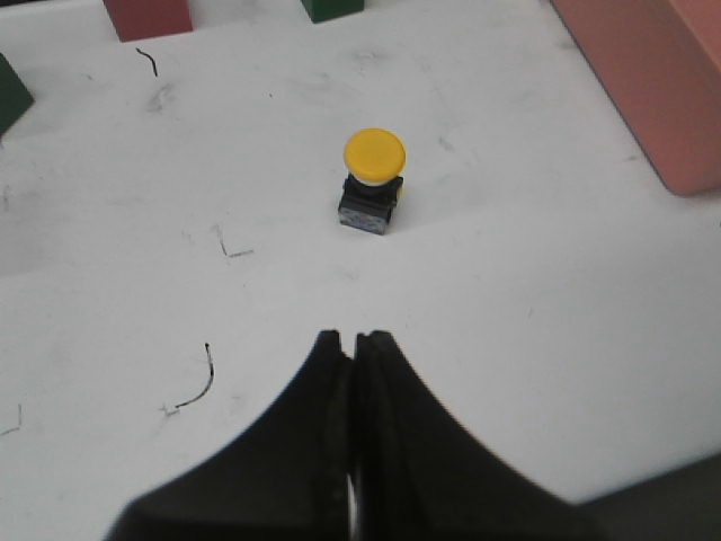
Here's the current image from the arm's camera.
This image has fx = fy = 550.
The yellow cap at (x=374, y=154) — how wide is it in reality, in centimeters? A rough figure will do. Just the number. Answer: 4
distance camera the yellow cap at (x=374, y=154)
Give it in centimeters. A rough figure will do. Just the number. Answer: 34
